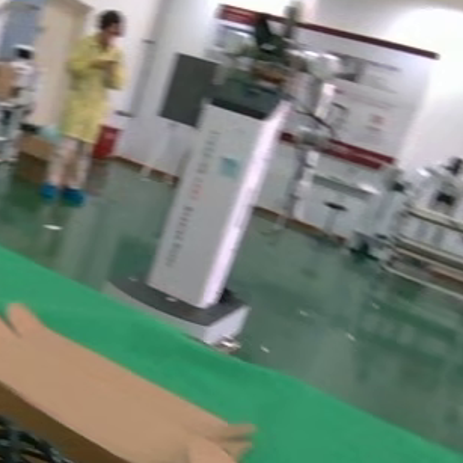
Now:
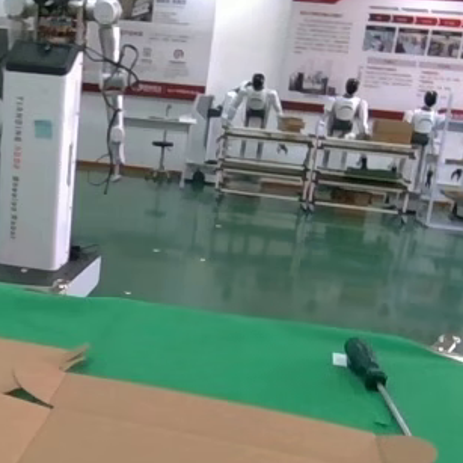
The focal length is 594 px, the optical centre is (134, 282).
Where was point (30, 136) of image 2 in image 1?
[214, 171]
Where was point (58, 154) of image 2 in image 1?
[235, 195]
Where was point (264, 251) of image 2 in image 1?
[416, 343]
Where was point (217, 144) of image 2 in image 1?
[394, 220]
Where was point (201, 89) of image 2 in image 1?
[389, 160]
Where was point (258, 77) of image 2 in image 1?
[458, 162]
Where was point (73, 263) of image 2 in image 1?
[221, 305]
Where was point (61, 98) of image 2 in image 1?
[254, 142]
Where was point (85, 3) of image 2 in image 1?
[302, 54]
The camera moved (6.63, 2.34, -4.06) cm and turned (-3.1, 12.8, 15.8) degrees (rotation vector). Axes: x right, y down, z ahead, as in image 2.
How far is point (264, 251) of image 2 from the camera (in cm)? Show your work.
Match in image 1: (416, 343)
Lens distortion: small
With the camera's turn undone = (416, 343) rotated by (3.1, -12.8, -15.8) degrees = (269, 252)
Parallax in x = 269 - 264 = 5 px, too small to triangulate
Depth ≈ 439.0 cm
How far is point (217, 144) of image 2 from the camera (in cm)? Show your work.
Match in image 1: (394, 220)
Lens distortion: small
With the camera's turn undone = (394, 220) rotated by (3.1, -12.8, -15.8) degrees = (222, 145)
Parallax in x = 222 - 217 = 5 px, too small to triangulate
Depth ≈ 626.0 cm
